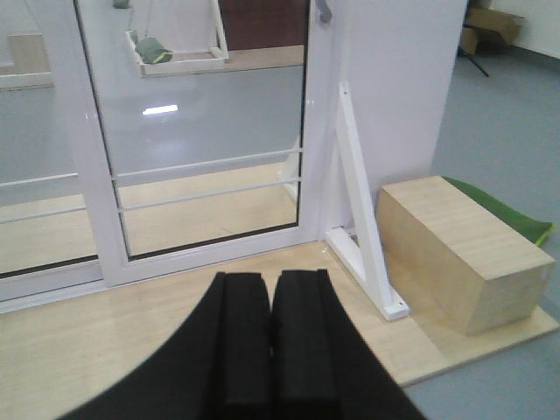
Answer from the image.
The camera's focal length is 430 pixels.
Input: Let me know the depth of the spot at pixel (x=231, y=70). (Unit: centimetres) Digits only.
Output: 117.7
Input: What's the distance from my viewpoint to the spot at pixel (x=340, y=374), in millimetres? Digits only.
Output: 82
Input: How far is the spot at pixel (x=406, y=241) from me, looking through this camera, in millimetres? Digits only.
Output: 1392
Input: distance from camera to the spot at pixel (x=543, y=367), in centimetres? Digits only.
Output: 114.1
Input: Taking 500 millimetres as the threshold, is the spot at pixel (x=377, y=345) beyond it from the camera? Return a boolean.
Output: True
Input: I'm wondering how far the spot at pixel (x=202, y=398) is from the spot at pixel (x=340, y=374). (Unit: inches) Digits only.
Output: 1.0
